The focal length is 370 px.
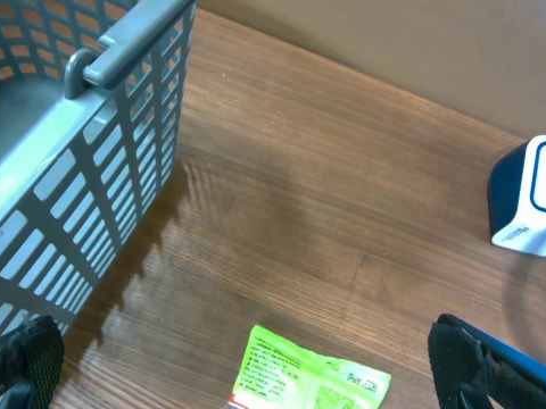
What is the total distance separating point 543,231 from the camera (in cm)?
44.3

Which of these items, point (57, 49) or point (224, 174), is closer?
point (57, 49)

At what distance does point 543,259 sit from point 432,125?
0.225 m

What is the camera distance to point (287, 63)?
0.556 m

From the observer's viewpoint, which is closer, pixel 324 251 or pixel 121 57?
pixel 121 57

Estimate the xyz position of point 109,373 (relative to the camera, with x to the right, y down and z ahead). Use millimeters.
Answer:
(-155, 160, 338)

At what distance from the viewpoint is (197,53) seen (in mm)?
531

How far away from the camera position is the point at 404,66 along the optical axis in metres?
0.545

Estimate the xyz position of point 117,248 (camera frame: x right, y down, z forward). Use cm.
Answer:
(-14.6, 4.1, 33.7)

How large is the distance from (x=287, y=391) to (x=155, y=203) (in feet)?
0.793

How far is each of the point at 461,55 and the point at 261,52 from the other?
27.4 cm

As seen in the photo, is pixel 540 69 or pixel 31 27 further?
pixel 540 69

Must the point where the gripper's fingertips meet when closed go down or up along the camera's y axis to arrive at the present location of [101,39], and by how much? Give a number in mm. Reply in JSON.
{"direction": "up", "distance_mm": 103}

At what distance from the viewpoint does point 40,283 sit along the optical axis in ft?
0.666

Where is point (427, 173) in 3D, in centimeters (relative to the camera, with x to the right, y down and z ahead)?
(20.7, -4.2, 51.3)

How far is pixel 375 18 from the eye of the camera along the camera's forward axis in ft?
1.642

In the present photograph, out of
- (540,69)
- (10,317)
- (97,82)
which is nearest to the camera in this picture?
(97,82)

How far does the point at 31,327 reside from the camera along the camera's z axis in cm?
8.0

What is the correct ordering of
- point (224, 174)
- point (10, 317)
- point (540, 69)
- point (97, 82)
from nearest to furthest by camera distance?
point (97, 82) → point (10, 317) → point (224, 174) → point (540, 69)

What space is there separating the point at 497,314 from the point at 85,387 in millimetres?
450

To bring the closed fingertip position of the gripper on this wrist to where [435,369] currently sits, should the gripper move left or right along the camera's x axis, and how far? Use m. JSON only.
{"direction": "right", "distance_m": 0.049}

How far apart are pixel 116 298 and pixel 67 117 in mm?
274

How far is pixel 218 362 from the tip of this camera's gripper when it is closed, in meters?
0.297

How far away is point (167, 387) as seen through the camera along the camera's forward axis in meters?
0.343

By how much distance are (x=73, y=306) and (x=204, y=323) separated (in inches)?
5.11

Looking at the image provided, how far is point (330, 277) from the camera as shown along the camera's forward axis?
0.422 m

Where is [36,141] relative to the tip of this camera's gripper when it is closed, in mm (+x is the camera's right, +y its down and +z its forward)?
(-81, -58, 37)
